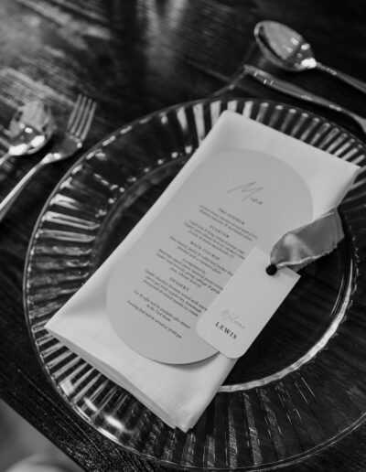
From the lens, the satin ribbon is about 57.3 cm away.
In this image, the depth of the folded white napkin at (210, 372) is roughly 54.3 cm.
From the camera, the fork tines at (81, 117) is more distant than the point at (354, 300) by 14.2 cm.
